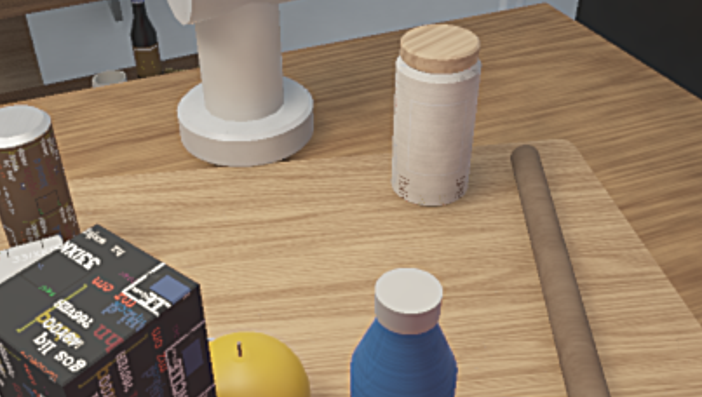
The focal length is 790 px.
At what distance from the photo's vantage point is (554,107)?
81.6cm

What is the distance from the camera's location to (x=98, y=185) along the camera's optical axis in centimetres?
70.0

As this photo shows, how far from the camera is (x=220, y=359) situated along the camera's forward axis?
0.439 metres

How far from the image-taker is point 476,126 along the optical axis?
0.786 metres

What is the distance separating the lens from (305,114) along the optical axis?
2.415ft

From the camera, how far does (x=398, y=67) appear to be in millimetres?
620

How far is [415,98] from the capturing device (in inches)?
24.12

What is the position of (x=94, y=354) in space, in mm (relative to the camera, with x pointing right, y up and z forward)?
(-95, -57, 283)

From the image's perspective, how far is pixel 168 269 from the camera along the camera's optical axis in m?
0.321

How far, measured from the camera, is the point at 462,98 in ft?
2.006
